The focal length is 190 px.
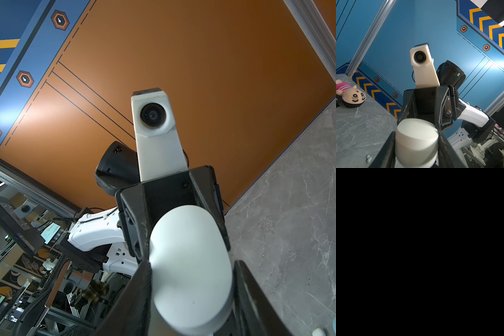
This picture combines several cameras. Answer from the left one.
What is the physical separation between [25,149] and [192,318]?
803 millimetres

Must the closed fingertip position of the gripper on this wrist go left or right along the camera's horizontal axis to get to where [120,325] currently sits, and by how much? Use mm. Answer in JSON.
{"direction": "left", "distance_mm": 27}

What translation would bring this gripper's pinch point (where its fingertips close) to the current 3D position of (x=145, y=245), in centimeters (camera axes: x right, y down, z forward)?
(-2.5, -0.5, 2.0)

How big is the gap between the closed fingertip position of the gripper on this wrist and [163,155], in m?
0.099

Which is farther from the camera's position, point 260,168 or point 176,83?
point 260,168

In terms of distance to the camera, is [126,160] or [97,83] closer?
[126,160]

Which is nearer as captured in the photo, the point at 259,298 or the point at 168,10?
the point at 259,298

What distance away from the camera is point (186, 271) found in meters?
0.086

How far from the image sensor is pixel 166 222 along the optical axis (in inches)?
4.06

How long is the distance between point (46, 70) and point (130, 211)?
0.664 metres

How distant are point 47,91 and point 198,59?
0.484 meters

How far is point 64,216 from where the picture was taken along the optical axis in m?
0.760

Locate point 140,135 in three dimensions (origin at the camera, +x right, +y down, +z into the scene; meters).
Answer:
(-0.023, -0.027, 0.172)

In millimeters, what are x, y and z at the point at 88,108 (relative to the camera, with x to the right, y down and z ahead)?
(-254, -186, 656)

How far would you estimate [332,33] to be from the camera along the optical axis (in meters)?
0.534

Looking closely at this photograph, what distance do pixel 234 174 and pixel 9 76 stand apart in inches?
31.37

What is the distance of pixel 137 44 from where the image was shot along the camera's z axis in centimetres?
58.9

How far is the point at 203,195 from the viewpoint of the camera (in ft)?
0.432

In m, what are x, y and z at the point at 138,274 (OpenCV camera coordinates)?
(-0.012, 0.043, 0.085)

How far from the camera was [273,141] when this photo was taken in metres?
0.681

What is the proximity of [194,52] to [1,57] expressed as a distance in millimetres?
568

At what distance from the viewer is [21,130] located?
686 mm

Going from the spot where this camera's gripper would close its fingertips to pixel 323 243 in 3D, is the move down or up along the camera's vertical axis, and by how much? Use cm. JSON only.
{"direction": "down", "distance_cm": 10.8}

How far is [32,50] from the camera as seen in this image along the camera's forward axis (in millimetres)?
605

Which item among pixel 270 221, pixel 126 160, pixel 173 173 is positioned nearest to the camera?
pixel 173 173

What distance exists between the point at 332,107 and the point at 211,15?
1.606 feet

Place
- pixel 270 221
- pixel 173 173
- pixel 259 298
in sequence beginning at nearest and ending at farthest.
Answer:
pixel 259 298 → pixel 173 173 → pixel 270 221
